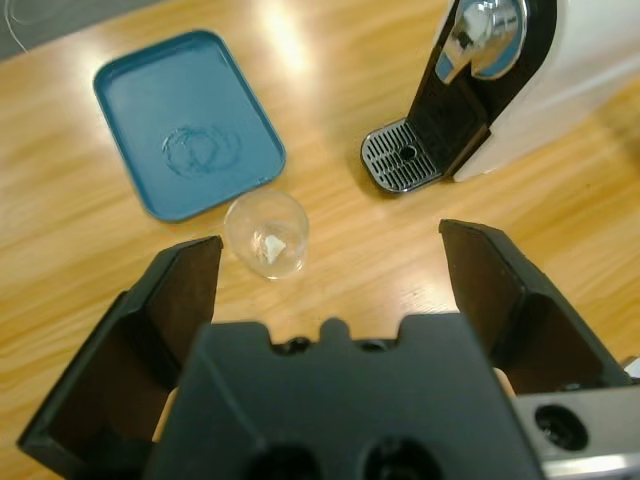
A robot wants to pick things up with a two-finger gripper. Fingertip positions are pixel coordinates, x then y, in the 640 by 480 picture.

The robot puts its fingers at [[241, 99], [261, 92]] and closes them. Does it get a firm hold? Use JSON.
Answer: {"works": true}

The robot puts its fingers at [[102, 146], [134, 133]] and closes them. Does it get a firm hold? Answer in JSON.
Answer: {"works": true}

